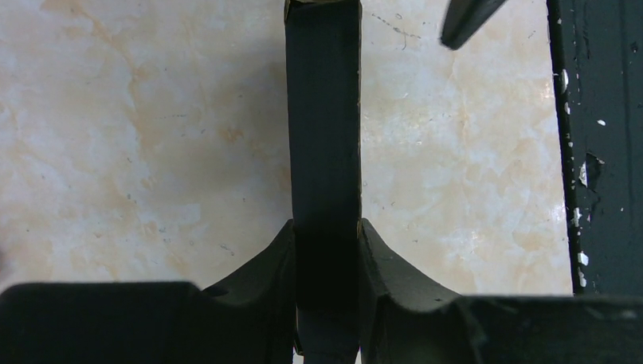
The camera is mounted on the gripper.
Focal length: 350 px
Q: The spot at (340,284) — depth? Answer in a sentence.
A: The depth is 12.6 cm.
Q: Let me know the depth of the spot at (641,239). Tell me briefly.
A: 23.7 cm from the camera.
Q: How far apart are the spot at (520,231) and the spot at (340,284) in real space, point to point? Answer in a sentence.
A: They're about 16.9 cm apart.
